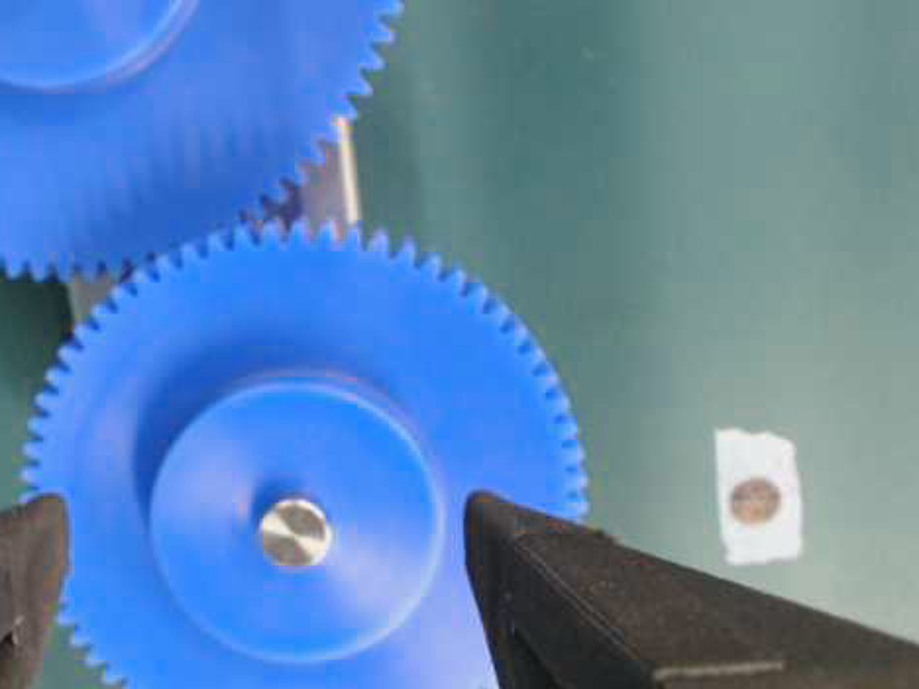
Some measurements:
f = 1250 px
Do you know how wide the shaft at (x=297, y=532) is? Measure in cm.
1.2 cm
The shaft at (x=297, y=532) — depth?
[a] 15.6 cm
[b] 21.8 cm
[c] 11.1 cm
b
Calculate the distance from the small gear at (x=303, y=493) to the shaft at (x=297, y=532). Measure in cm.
0.7 cm
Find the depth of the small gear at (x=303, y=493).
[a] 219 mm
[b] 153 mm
a
